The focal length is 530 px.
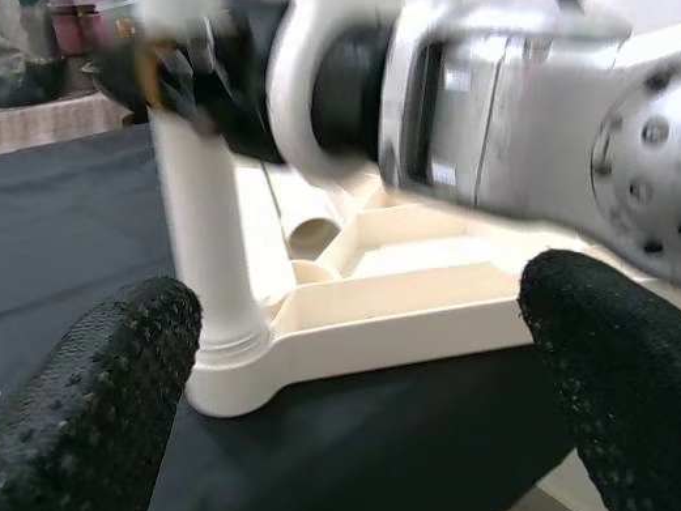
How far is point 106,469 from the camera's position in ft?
0.209

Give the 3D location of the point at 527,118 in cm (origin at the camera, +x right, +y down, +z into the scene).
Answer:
(4.3, -3.2, 12.4)

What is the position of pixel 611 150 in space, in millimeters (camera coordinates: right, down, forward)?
(59, -23, 117)

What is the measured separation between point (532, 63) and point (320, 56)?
6.3 cm

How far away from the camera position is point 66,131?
4.191 ft

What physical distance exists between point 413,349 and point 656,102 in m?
0.224

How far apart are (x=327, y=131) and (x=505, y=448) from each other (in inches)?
9.48

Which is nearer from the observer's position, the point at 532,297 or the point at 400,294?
the point at 532,297

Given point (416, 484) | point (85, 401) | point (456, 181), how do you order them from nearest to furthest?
point (85, 401), point (456, 181), point (416, 484)

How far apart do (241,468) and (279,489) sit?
0.074ft

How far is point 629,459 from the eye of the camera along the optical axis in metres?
0.072

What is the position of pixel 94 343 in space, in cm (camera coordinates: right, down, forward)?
(-3.3, 1.2, 7.0)

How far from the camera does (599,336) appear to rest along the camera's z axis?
79 millimetres

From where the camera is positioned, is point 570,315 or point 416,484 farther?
point 416,484

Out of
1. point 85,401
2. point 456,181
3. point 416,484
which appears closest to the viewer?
point 85,401

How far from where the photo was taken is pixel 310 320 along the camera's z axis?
1.128 ft

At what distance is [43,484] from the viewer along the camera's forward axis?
0.182 feet

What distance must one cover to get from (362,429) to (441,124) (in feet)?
0.629

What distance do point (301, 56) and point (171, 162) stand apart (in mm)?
96

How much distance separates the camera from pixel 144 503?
0.246ft

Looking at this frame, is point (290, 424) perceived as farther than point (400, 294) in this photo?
No

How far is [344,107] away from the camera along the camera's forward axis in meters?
0.153

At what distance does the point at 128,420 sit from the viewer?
0.226ft
